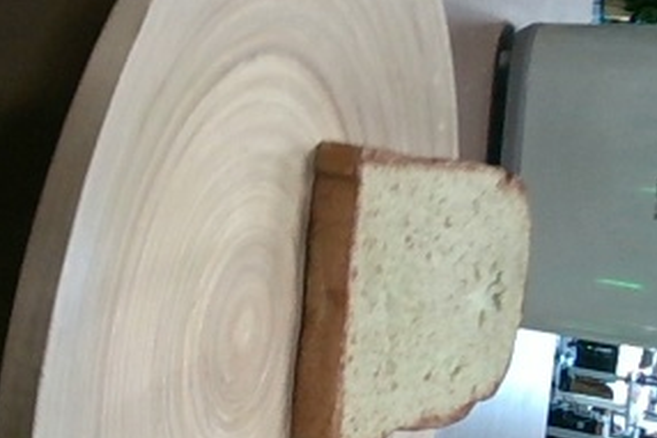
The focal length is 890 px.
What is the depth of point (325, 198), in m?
0.309
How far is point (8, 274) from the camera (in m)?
0.198
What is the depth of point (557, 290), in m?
0.661
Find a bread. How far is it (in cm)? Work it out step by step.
Location: (414, 239)
Edges: (402, 427), (424, 159)
Span in the image = √((424 - 402)² + (427 - 159)²) = 269 px
Actual span ≈ 10.5 cm
Depth = focal length × actual span / span in the image = 890 × 10.5 / 269 = 34.7 cm
